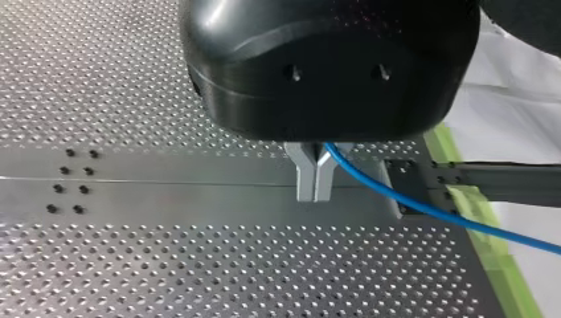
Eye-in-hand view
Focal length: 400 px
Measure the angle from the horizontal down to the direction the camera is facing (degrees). 48°
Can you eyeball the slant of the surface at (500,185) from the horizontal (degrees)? 1°
